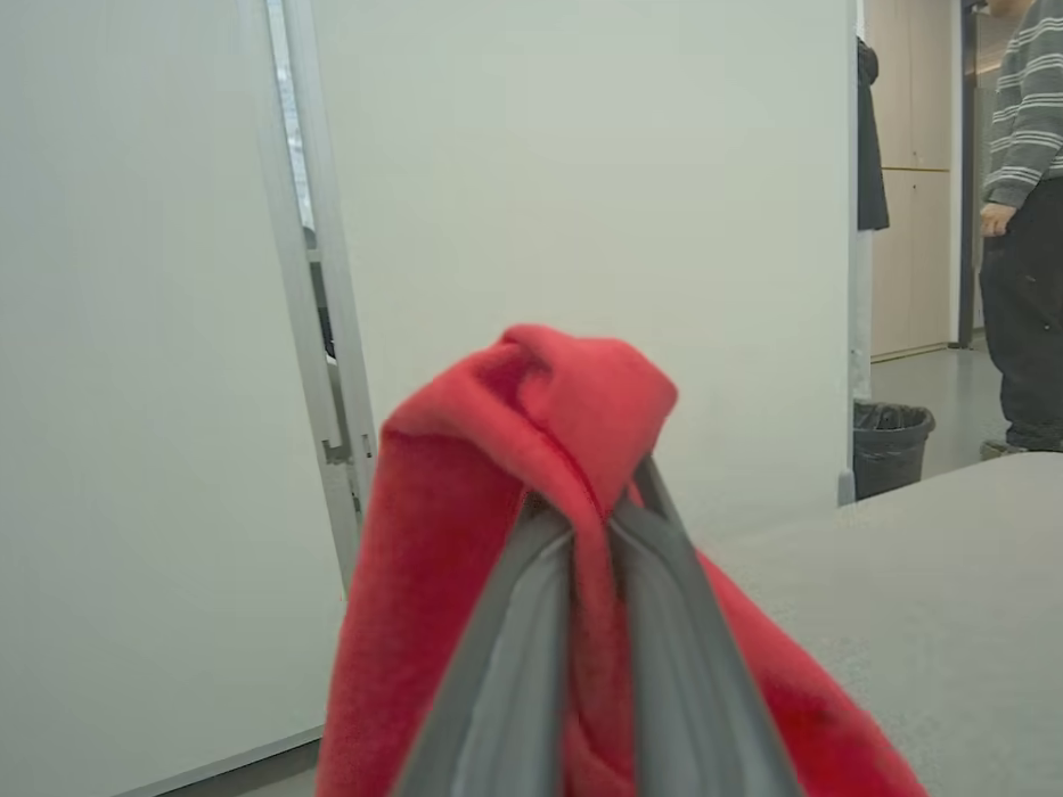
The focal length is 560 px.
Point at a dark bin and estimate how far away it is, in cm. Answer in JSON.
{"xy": [890, 427], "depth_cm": 130.4}
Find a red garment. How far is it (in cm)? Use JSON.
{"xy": [536, 418], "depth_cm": 8.6}
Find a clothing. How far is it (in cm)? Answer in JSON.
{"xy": [1052, 133], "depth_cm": 126.3}
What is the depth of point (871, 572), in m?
0.542
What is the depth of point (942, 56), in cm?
316.2
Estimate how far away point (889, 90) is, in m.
3.025
